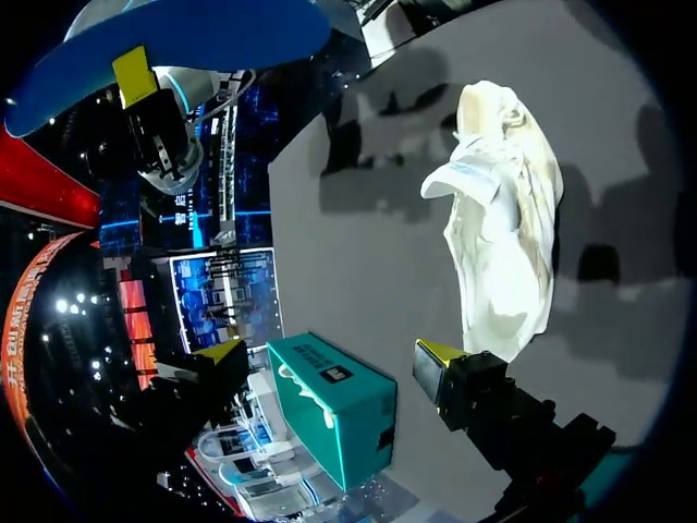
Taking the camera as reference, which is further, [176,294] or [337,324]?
[176,294]

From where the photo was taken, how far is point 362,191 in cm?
41.8

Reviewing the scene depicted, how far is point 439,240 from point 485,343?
17.2cm

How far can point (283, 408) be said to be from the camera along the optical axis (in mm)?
629

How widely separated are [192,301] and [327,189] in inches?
224.08

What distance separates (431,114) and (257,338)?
17.430 feet

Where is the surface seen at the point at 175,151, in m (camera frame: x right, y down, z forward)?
(-0.189, -0.124, 0.191)

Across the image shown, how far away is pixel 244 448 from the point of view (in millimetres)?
3745

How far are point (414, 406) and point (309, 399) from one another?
18.09 inches

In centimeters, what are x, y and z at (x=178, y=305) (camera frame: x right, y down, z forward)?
(-399.7, 109.5, 454.2)

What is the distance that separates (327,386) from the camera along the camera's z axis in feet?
1.292

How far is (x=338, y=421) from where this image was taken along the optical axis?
0.312 meters

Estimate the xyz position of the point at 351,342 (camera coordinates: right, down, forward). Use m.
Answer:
(0.022, 0.186, 0.503)

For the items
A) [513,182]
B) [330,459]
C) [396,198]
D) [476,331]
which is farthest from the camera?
[330,459]

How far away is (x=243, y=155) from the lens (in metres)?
2.115

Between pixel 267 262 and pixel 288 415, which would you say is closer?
pixel 288 415

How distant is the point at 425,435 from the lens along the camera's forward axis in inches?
12.79

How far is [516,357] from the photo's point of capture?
0.665ft

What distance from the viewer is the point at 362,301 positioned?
45.5cm

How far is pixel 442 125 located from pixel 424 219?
140 mm

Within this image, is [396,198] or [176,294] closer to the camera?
[396,198]

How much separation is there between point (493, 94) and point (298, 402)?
2.860ft

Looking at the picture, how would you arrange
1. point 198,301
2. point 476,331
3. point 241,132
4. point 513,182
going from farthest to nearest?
point 198,301 → point 241,132 → point 476,331 → point 513,182
